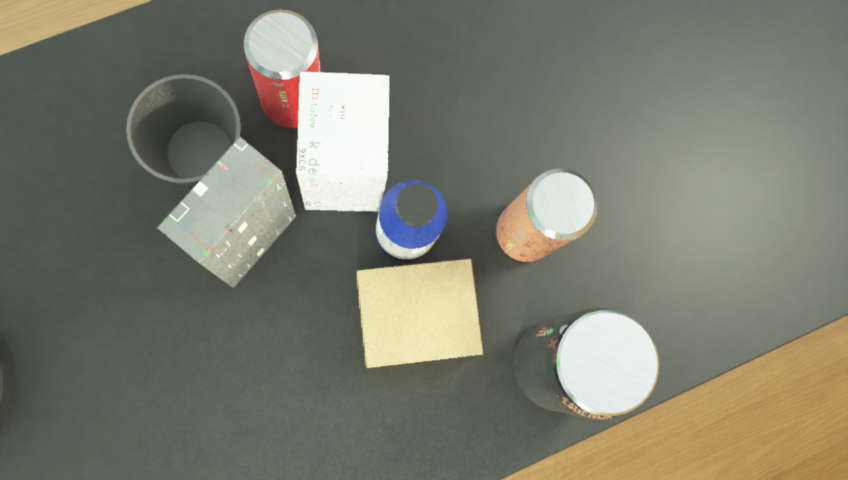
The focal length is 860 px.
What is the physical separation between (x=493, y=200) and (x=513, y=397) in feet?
0.561

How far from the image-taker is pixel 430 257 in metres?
0.740

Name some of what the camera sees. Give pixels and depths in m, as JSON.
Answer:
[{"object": "bottle", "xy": [410, 220], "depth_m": 0.613}]

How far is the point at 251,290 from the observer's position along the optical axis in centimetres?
72.2

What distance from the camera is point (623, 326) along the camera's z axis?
1.961 feet

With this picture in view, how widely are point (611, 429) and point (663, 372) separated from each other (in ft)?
2.809

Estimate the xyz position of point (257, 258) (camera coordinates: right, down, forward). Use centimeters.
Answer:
(-14.0, 1.6, 71.9)

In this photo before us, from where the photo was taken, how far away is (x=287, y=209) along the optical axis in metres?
0.679

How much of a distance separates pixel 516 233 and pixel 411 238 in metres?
0.088

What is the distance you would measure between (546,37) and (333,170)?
284 millimetres

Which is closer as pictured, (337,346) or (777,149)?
(337,346)

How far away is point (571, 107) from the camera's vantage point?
0.772 m

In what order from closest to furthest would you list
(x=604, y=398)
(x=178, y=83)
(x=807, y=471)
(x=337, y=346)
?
1. (x=604, y=398)
2. (x=178, y=83)
3. (x=337, y=346)
4. (x=807, y=471)

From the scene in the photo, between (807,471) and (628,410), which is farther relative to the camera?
(807,471)

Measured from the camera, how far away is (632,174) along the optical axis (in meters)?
0.768

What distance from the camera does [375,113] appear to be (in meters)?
0.611

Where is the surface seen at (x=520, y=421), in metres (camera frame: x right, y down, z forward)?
(0.082, 0.154, 0.726)

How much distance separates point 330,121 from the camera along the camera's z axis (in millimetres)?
607
